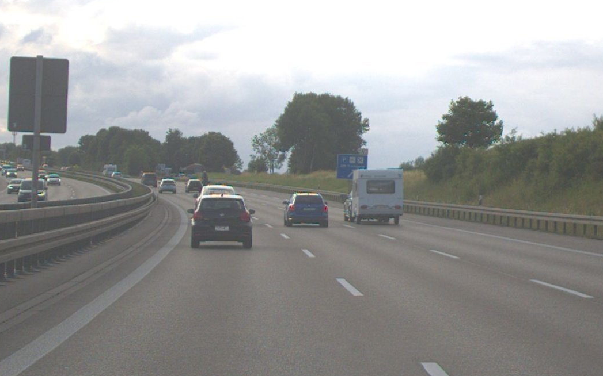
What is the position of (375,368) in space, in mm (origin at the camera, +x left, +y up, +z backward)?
(-639, -1540, -16917)

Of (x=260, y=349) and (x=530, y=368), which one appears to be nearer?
(x=530, y=368)

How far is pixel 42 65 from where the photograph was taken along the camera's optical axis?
1683 inches

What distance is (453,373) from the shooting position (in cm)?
1645

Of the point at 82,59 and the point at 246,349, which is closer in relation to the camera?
the point at 246,349

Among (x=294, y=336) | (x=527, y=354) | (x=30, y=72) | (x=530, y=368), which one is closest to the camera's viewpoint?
(x=530, y=368)

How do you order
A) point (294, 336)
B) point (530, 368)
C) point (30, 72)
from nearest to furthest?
point (530, 368) → point (294, 336) → point (30, 72)

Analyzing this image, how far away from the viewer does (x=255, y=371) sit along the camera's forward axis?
54.3ft

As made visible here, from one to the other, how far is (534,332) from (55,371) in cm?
669

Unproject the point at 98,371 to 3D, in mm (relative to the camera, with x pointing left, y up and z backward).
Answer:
(1693, -1518, -16434)

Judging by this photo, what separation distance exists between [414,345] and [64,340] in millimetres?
3424

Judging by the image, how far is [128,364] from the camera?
17.1 meters

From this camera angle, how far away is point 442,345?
19.2 meters

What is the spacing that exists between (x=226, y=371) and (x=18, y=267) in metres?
15.7

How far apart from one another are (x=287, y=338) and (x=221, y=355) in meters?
1.98

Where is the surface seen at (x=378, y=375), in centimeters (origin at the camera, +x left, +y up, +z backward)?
(-63, -154, -1622)

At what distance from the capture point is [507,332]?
21279mm

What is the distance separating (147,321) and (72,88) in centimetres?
2074

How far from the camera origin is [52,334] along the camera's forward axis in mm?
20177

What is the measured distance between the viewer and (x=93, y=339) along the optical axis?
1948cm

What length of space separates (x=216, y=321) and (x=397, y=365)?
19.5 feet

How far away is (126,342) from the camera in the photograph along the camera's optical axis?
19.6 metres

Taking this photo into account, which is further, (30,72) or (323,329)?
(30,72)
